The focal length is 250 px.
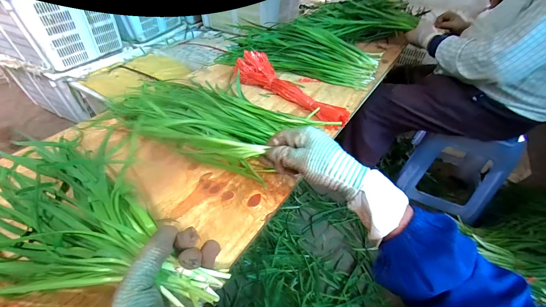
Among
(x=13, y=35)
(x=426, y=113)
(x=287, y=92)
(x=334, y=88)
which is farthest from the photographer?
(x=13, y=35)

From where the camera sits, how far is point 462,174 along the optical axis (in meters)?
1.297

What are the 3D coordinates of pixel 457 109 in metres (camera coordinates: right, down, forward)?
(0.590, -0.140, 0.798)

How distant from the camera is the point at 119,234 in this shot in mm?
263

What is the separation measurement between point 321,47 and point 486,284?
653 millimetres

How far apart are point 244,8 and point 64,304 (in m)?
1.732

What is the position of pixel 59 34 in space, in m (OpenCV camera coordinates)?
(-1.022, -0.571, 1.191)

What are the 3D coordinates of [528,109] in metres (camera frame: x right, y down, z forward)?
(0.751, -0.128, 0.731)

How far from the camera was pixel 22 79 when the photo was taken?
144.4 cm

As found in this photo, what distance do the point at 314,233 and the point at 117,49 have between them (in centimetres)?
153.6

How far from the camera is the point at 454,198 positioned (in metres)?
1.294

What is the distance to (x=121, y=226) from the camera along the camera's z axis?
269 mm

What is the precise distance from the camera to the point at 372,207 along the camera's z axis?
0.913 ft

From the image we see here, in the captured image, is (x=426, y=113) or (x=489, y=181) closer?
(x=426, y=113)

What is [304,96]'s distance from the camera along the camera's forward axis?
0.585 meters

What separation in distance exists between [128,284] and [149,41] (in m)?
1.791

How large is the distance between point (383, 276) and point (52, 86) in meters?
1.706

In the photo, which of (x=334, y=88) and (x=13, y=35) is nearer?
(x=334, y=88)

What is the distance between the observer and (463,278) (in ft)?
0.773

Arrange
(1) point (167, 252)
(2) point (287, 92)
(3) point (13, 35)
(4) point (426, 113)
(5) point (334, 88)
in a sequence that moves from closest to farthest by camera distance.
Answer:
(1) point (167, 252), (2) point (287, 92), (5) point (334, 88), (4) point (426, 113), (3) point (13, 35)

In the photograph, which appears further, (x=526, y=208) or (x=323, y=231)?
(x=526, y=208)

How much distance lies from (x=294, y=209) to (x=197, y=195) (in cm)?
78.2

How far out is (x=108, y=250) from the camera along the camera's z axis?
256 millimetres
